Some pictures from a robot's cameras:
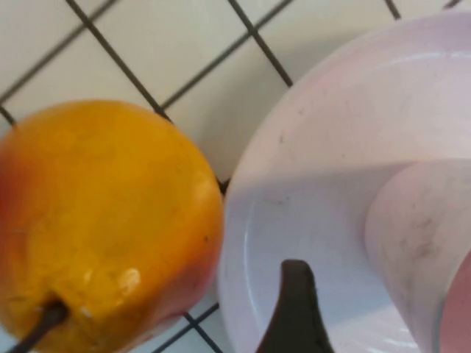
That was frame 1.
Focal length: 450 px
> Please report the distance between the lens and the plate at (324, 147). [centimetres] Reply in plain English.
The plate at (324, 147) appears at a camera distance of 19.0 centimetres.
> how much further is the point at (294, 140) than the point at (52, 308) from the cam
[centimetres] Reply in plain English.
In this image, the point at (294, 140) is behind the point at (52, 308) by roughly 8.2 centimetres.
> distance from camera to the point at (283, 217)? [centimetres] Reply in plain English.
The z-distance from the camera to the point at (283, 217) is 19.4 centimetres.
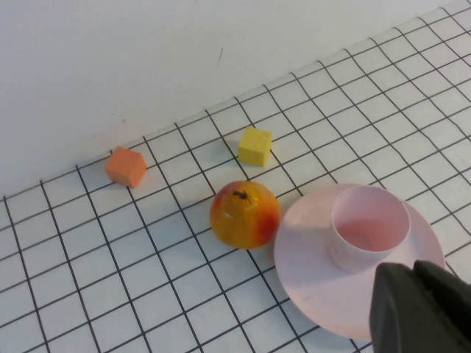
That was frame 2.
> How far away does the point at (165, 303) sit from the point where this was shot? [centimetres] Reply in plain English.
In camera coordinates, the point at (165, 303) has a depth of 50.2 centimetres.
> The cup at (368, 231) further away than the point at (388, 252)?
yes
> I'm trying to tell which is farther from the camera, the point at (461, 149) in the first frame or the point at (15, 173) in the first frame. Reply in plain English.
Between the point at (461, 149) in the first frame and the point at (15, 173) in the first frame, the one lying at greater depth is the point at (461, 149) in the first frame.
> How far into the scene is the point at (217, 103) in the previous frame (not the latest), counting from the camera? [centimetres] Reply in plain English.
The point at (217, 103) in the previous frame (not the latest) has a depth from the camera of 18.9 centimetres.
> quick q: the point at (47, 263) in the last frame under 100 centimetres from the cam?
yes
